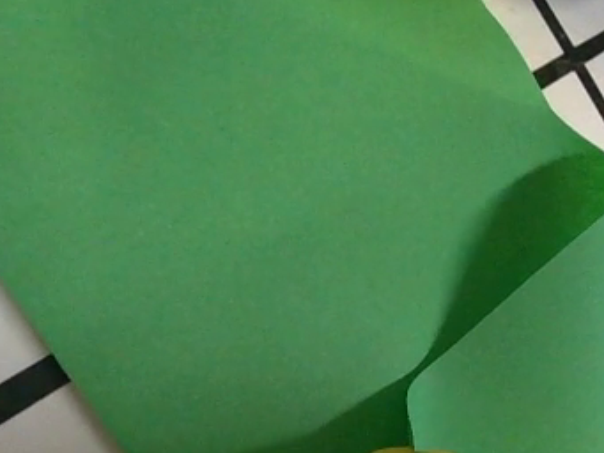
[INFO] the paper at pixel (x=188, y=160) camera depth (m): 0.10
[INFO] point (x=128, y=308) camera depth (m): 0.09
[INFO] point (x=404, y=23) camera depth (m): 0.12
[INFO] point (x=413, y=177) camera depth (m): 0.11
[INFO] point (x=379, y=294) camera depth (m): 0.10
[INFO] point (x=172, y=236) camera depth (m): 0.10
